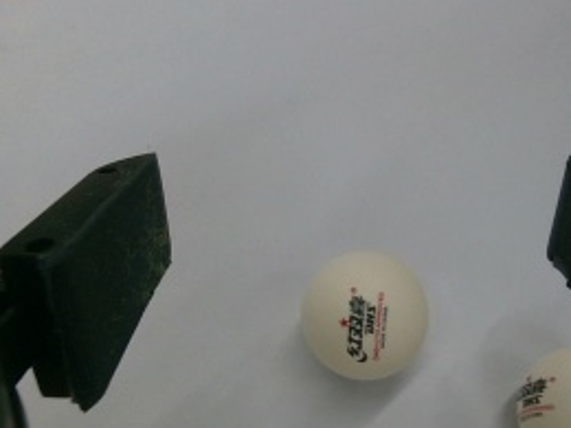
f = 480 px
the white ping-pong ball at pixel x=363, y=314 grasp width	3.7 cm.
